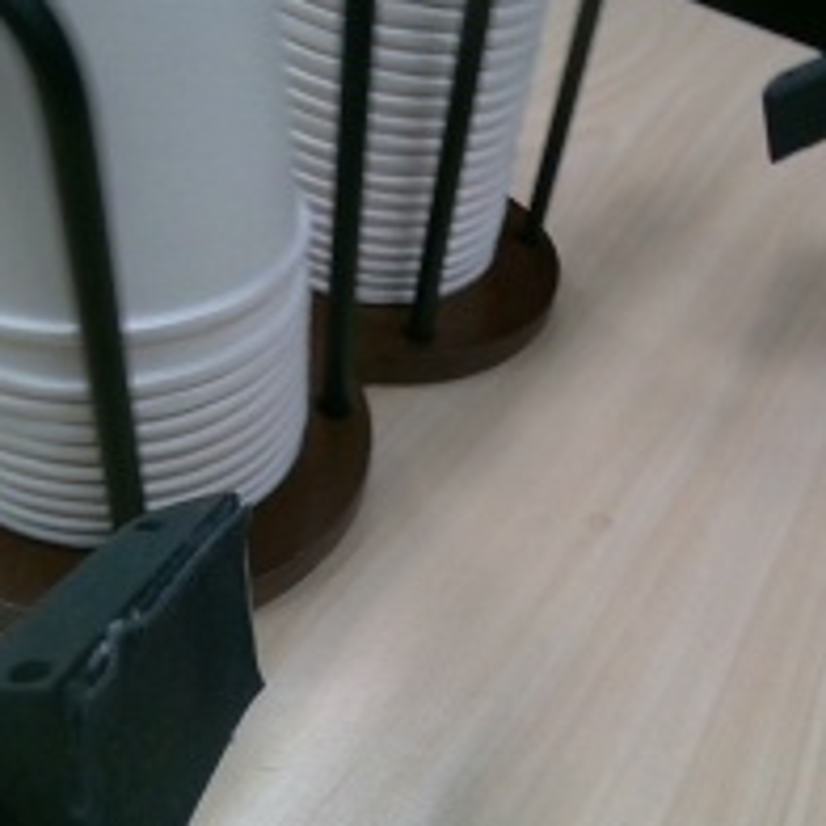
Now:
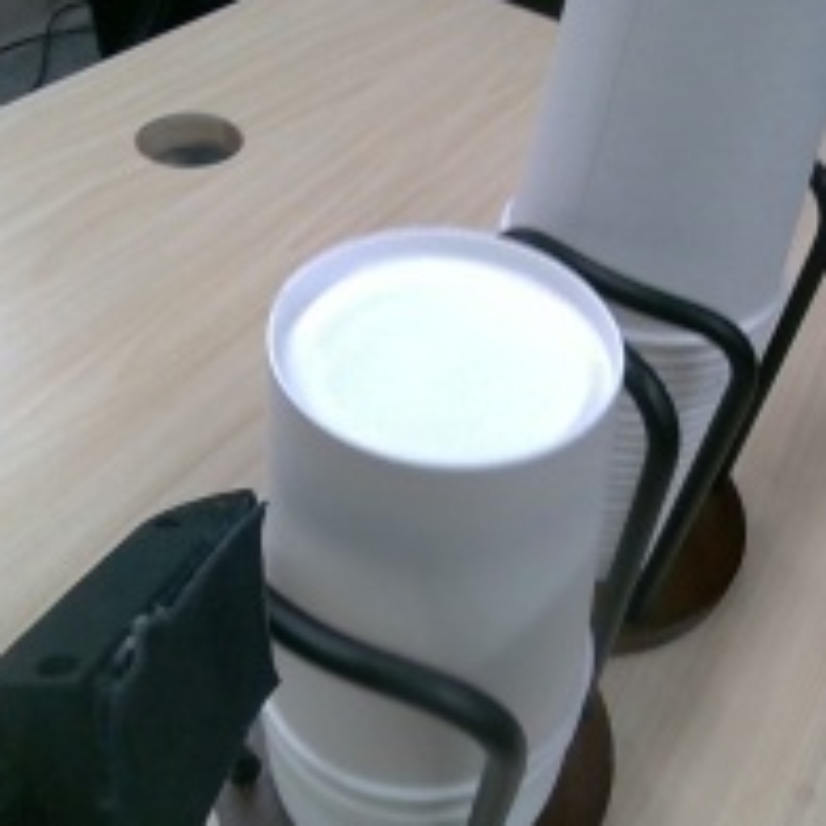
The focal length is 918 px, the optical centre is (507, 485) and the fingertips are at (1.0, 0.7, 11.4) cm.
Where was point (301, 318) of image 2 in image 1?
out of view
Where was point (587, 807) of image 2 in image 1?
[325, 508]
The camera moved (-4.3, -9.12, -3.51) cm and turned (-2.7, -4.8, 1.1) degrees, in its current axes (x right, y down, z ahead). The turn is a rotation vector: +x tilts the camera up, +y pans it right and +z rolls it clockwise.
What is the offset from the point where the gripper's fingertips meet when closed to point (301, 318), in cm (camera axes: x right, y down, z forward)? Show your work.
Same point in image 1: out of view, so can't triangulate
Depth ≈ 14.2 cm
Right of the camera = (x - centre x) * depth / focal length = (301 - 507) * 14.2 / 918 = -3.2 cm
Down from the camera = (y - centre y) * depth / focal length = (318 - 485) * 14.2 / 918 = -2.6 cm
Offset = (right, down, depth) - fingertips = (-3.2, -2.6, 14.2) - (1.0, 0.7, 11.4) = (-4.2, -3.3, 2.8) cm
Between the fingers? no
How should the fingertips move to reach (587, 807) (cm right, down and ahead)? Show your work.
Same point in image 1: (325, 508)
Lens distortion: small
With the camera's turn undone = (325, 508) rotated by (2.7, 4.8, -1.1) degrees = (404, 467)
Parallax in y = 467 - 807 = -340 px
Pixels from centre = 467 - 485 = -18 px
Depth = (focal length * move down - pixels from centre * move ahead) / parallax = (918 * (-9.12) - (-18) * (-3.51)) / (-340) = (-8372.16 - 63.18) / (-340) = -8435.34 / (-340) = 24.8 cm
Right of the camera = (x - centre x) * depth / focal length = (587 - 507) * 24.8 / 918 = 2.2 cm
Down from the camera = (y - centre y) * depth / focal length = (807 - 485) * 24.8 / 918 = 8.7 cm
Offset = (right, down, depth) - fingertips = (2.2, 8.7, 24.8) - (1.0, 0.7, 11.4) = (1.2, 8.0, 13.4) cm
Between the fingers? no
